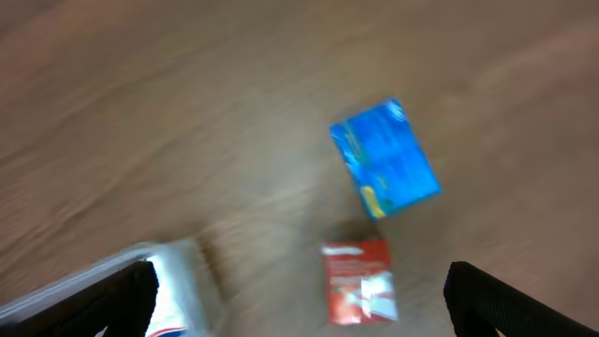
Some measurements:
[INFO] the small red box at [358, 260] distance (gripper tips): 24.9cm
